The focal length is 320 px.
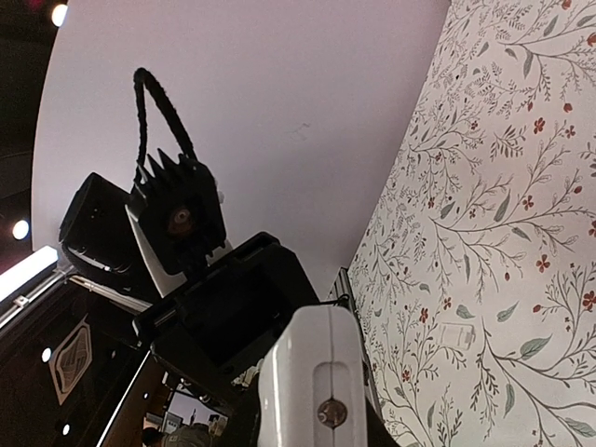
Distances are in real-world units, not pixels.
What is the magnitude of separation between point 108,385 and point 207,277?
18.200 feet

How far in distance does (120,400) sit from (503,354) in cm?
546.2

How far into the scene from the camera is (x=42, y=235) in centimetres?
75.5

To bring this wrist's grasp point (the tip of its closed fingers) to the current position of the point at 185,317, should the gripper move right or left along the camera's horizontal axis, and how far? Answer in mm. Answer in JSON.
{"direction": "left", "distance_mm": 60}

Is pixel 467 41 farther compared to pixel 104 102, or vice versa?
pixel 104 102

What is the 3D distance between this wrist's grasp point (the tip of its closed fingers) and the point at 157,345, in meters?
0.084

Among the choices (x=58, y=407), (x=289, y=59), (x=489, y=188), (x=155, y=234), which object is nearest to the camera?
(x=155, y=234)

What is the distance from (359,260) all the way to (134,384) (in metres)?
5.123

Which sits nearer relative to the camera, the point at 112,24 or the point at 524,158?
the point at 524,158

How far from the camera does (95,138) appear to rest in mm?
672

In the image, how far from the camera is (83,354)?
11.008 feet

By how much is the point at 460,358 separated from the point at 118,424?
5.319 m

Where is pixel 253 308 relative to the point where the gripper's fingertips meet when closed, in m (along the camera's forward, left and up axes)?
(0.087, 0.028, 0.002)

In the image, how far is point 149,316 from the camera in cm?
15.9

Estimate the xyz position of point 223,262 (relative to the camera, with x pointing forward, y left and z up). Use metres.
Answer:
(0.181, 0.044, -0.023)

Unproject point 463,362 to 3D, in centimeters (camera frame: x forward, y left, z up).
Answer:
(25.3, -15.4, -13.2)

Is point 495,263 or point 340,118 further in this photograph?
point 340,118

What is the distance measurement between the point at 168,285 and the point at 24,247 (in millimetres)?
2786

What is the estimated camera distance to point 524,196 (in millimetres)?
241

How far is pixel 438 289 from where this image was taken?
343 millimetres

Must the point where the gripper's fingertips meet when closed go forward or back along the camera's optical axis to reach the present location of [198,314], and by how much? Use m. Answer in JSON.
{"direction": "forward", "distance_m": 0.063}

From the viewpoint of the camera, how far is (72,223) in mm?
168

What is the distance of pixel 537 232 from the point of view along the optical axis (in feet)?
0.702

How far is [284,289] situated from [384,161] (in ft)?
1.932

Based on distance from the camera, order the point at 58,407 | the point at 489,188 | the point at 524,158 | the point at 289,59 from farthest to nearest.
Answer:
the point at 58,407 → the point at 289,59 → the point at 489,188 → the point at 524,158

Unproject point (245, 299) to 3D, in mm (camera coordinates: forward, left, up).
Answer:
(174, 30, -43)

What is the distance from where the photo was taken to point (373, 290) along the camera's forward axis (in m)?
0.538
